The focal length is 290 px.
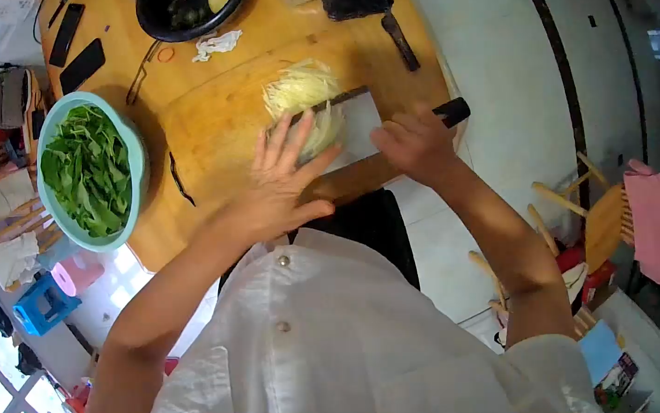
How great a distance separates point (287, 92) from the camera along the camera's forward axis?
0.400 metres

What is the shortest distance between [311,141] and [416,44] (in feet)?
0.867

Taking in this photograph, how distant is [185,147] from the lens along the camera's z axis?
45.7 cm

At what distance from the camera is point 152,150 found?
0.464 metres

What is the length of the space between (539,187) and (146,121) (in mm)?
1741

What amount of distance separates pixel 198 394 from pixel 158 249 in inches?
19.41

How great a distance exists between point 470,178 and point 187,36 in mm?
456

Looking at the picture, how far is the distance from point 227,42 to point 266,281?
40.4 centimetres

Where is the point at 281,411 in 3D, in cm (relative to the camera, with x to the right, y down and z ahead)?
(-2.9, 13.3, 14.8)

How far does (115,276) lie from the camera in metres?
1.450

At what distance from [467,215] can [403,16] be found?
34.9 cm

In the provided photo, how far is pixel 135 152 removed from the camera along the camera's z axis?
35.7 cm

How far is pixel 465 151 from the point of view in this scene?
121.8 centimetres

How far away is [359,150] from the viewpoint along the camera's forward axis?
1.123 feet

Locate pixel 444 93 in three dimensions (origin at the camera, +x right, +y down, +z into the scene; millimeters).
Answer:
(208, -199, 451)

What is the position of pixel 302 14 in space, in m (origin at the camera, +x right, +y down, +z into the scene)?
(-0.040, -0.325, 0.402)

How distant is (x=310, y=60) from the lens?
409mm

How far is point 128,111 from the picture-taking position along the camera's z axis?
442mm
